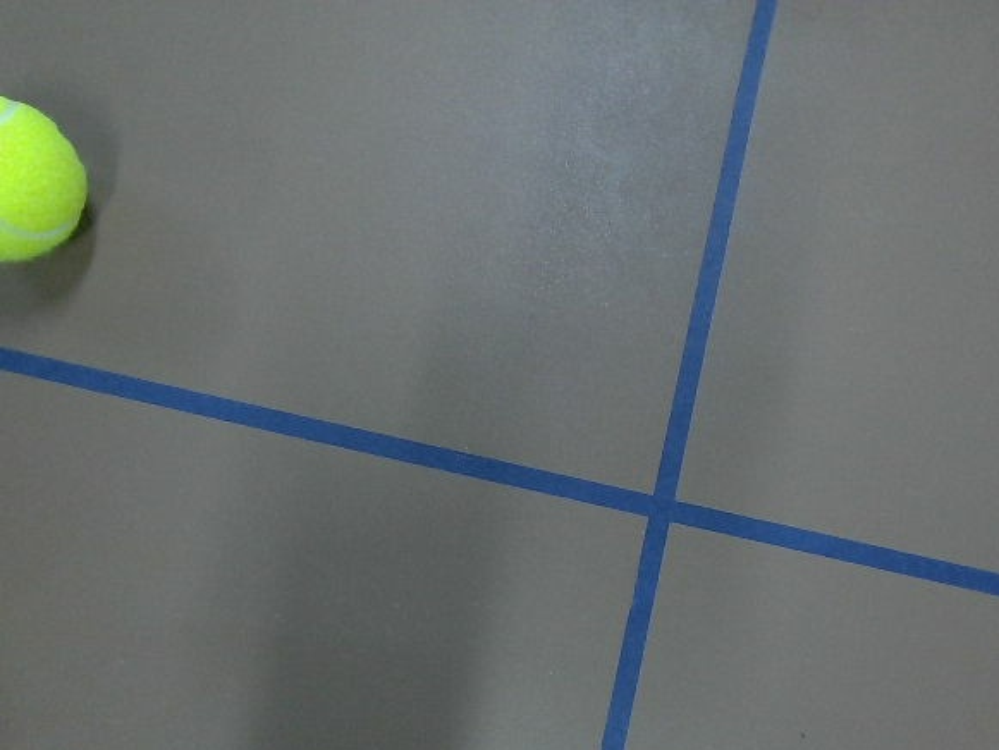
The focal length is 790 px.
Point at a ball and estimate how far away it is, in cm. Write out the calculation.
Position in the image: (33, 176)
Edges: (44, 114), (44, 255)
Span in the image = 255 - 114 = 141 px
Real span ≈ 5.8 cm
Depth = focal length · real span / span in the image = 790 · 5.8 / 141 = 32.5 cm
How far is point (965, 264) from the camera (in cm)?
38.8
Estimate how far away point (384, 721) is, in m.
0.347
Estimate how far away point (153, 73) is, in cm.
38.3
